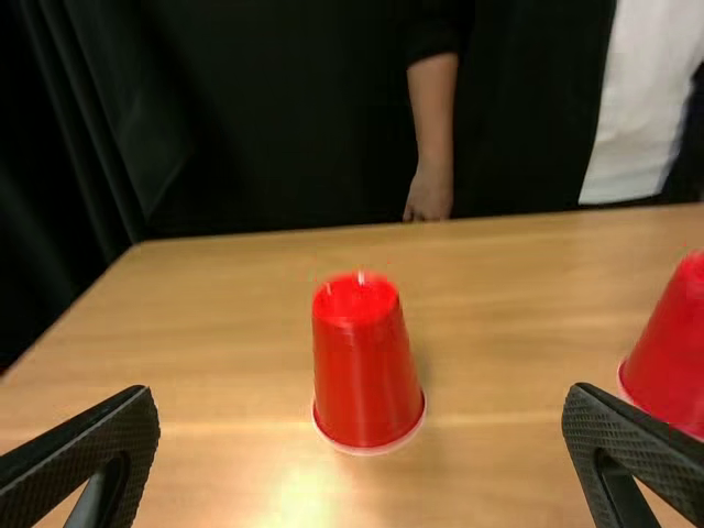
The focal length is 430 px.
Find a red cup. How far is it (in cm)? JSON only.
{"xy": [370, 400], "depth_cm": 30.7}
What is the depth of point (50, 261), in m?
0.655
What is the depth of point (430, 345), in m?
0.418
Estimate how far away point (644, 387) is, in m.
0.328
